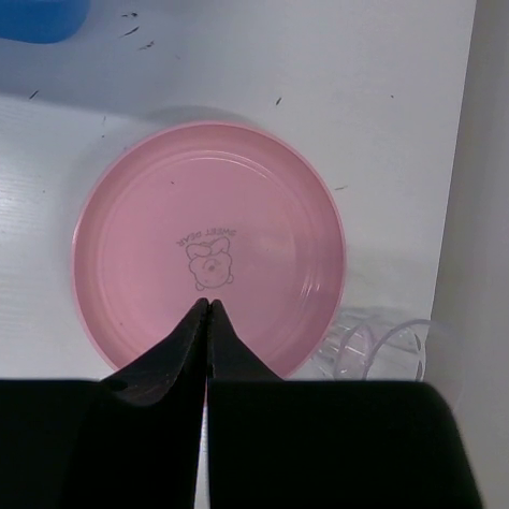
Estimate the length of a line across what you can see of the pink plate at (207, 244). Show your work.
Real size ~ 19.6 cm
Opposite edges: (73, 240), (343, 253)
Size in the image = sqrt((343 - 73)**2 + (253 - 240)**2) = 270 px
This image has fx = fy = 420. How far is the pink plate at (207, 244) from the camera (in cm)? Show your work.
Distance = focal length * real size / size in the image = 420 * 19.6 / 270 = 30.5 cm
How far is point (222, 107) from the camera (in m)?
0.311
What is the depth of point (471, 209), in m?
0.379
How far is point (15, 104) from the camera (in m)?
0.270
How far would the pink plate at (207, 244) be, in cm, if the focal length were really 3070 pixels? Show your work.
Distance = focal length * real size / size in the image = 3070 * 19.6 / 270 = 222.9 cm
